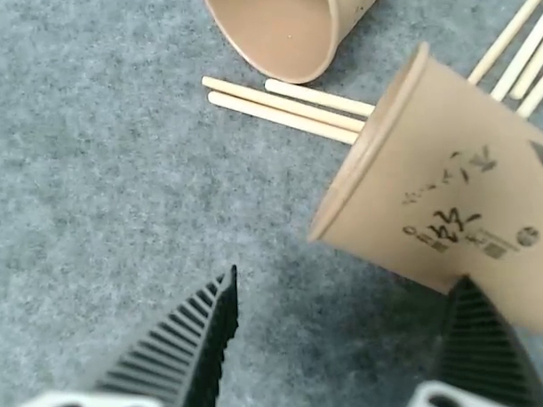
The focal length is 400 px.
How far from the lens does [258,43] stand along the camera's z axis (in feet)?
0.58

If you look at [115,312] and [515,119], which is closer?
[515,119]

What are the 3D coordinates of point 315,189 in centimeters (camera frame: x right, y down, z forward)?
(1.8, -0.6, 16.4)

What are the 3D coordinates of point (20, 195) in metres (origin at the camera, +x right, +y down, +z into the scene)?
(-0.107, -0.004, 0.171)

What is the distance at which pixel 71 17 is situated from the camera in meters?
0.20

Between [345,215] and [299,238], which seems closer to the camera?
[345,215]

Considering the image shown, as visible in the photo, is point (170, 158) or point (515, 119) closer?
point (515, 119)

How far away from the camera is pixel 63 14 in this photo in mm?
198

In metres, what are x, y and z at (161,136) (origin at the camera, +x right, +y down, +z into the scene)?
(-0.048, -0.029, 0.175)

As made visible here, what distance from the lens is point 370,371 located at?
0.469 feet

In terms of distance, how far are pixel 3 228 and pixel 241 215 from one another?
0.328ft

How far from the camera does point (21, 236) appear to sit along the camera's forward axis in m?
0.17

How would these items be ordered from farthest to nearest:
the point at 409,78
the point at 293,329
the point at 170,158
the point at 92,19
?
the point at 92,19
the point at 170,158
the point at 293,329
the point at 409,78

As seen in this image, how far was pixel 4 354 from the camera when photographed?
152mm

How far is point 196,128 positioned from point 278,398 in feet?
0.37

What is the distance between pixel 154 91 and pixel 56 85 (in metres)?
0.05

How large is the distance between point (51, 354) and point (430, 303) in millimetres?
143

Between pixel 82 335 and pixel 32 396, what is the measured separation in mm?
27

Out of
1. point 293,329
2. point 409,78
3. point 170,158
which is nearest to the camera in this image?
point 409,78

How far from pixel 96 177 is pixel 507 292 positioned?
0.15 m

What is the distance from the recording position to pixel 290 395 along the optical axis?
142mm

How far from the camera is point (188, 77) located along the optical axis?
18.3cm

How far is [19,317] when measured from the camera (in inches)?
6.15
